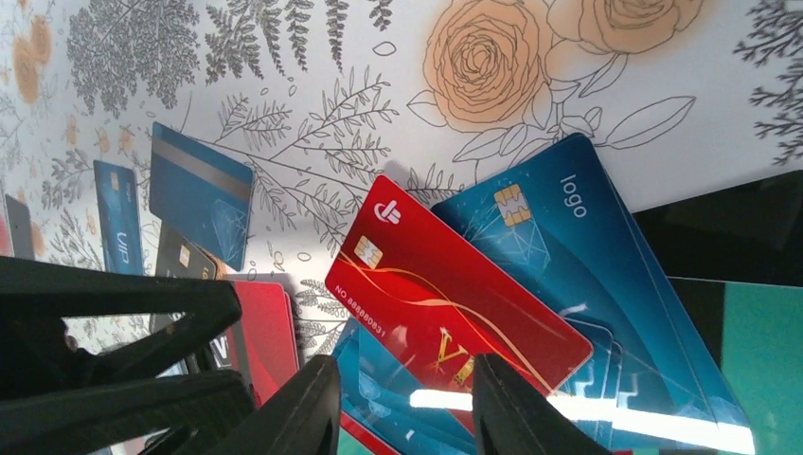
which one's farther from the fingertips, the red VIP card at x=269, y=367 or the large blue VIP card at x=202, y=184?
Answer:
large blue VIP card
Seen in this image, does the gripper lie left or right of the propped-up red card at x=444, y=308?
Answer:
left
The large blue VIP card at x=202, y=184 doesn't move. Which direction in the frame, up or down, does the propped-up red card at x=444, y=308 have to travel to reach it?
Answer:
up
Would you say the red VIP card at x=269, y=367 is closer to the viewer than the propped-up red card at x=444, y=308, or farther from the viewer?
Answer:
farther
